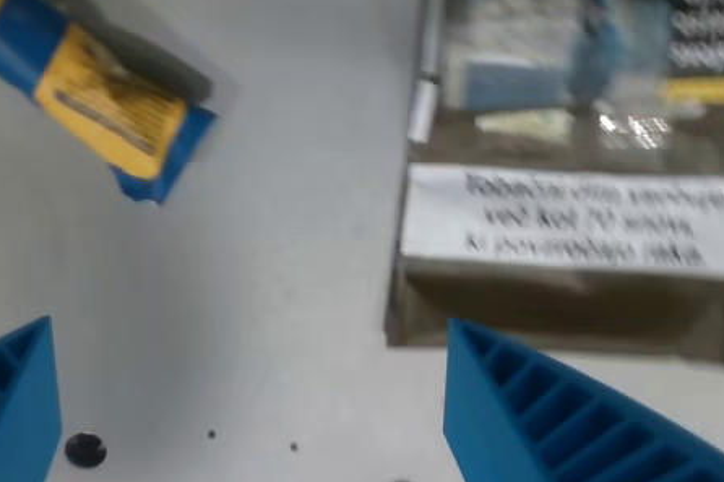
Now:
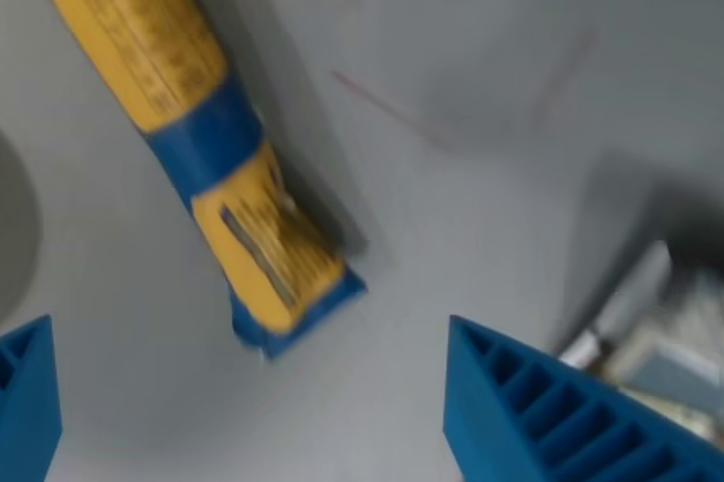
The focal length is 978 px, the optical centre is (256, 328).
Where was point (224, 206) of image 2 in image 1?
[57, 90]
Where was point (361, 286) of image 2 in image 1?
[213, 117]
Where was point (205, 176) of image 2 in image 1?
[32, 71]
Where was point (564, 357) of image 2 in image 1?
[416, 110]
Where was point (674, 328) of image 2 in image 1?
[473, 39]
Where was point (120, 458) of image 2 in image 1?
[103, 342]
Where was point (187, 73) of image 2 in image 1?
out of view
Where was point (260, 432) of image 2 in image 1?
[202, 277]
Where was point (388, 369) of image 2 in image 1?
[279, 181]
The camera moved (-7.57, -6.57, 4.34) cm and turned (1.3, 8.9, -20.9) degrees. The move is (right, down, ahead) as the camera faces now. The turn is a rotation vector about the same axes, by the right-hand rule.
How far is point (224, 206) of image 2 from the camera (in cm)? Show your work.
In image 1: (57, 90)
Lens distortion: small
Corrected for the turn = (57, 90) rotated by (-1.3, -8.9, 20.9) degrees = (-3, 20)
Shift in x = -3 - 224 = -227 px
Pixels from centre = -3 - 256 = -259 px
Depth = (focal length × move right - pixels from centre × move ahead) / shift = (978 × (-7.57) - (-259) × 4.34) / (-227) = (-7403.46 - (-1124.06)) / (-227) = -6279.4 / (-227) = 27.7 cm
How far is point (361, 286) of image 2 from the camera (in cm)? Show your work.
In image 1: (213, 117)
Lens distortion: small
Corrected for the turn = (213, 117) rotated by (-1.3, -8.9, 20.9) degrees = (138, 108)
Shift in x = 138 - 361 = -223 px
Pixels from centre = 138 - 256 = -118 px
Depth = (focal length × move right - pixels from centre × move ahead) / shift = (978 × (-7.57) - (-118) × 4.34) / (-223) = (-7403.46 - (-512.12)) / (-223) = -6891.34 / (-223) = 30.9 cm
